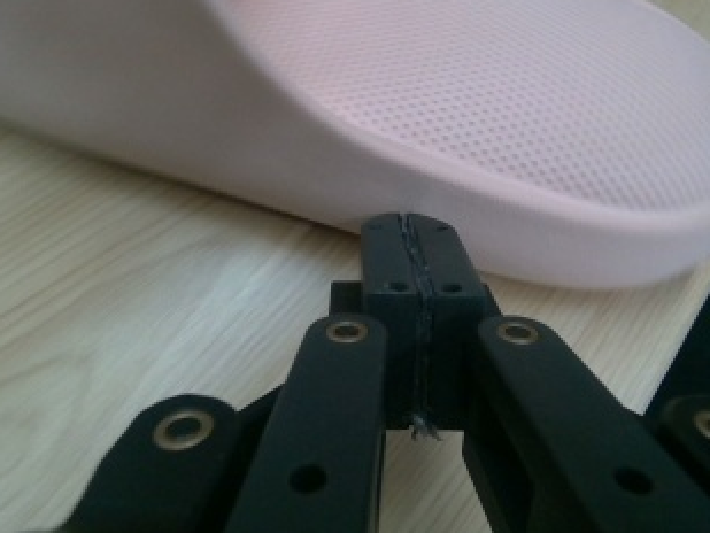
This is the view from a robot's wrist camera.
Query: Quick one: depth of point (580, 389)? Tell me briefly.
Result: 6.4 cm, roughly.
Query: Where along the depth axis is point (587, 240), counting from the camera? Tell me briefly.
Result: About 12.8 cm.
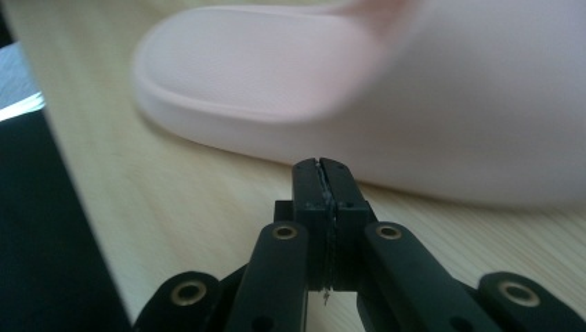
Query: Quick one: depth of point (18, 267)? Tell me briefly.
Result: 13.3 cm, roughly.
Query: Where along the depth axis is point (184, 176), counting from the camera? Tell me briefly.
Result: About 15.1 cm.
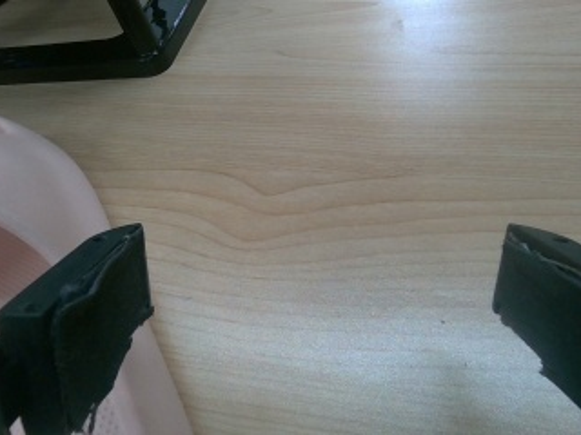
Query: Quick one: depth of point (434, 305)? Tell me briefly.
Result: 14.1 cm, roughly.
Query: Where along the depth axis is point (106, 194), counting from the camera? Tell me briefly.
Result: About 20.0 cm.
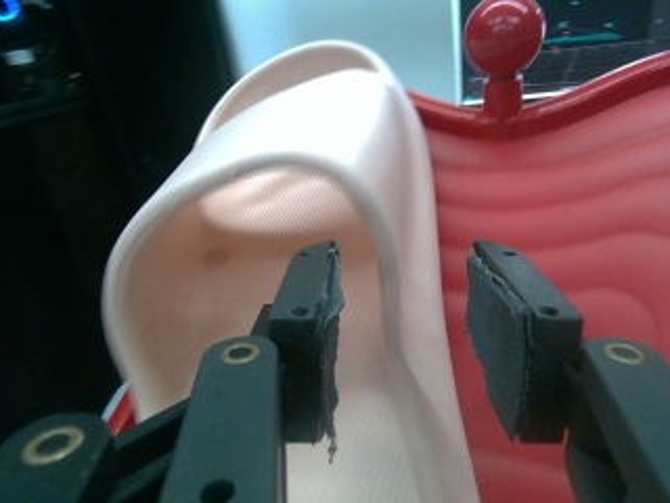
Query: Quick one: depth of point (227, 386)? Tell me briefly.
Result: 6.3 cm, roughly.
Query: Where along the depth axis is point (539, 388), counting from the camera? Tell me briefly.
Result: About 7.2 cm.
